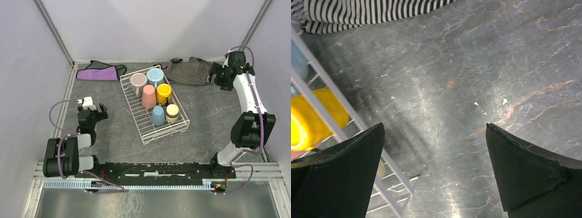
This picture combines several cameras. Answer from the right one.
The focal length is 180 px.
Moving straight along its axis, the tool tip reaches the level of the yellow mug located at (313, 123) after 7.1 cm.
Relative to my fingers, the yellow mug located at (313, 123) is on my left.
